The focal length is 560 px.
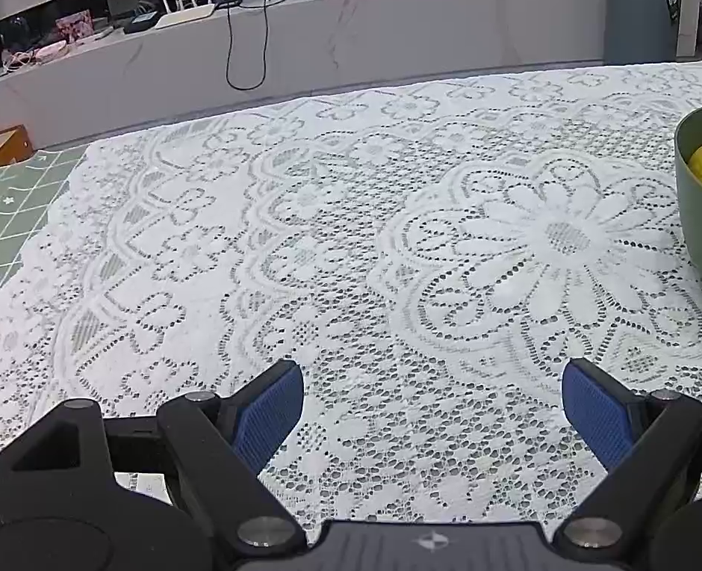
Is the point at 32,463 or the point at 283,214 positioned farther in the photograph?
the point at 283,214

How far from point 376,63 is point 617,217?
1.481 m

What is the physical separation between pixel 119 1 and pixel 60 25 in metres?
0.269

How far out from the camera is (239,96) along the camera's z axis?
1.732 m

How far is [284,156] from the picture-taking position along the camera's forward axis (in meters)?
0.507

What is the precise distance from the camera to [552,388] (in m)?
0.268

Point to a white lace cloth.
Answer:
[354, 224]

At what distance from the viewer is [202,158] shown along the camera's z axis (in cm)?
53.7

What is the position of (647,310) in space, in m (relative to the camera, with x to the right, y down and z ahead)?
(0.171, 0.017, 0.292)

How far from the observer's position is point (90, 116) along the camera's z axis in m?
1.741

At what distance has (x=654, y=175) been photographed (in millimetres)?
396

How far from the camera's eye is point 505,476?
23.6cm

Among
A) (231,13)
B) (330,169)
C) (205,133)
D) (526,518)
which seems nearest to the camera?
(526,518)

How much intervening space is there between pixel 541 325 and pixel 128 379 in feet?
0.806

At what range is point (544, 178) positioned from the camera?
415 mm

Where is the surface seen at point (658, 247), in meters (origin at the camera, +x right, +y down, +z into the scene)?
(0.204, -0.023, 0.331)

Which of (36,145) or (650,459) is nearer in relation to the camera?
(650,459)

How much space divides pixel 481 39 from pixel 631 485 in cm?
181.2
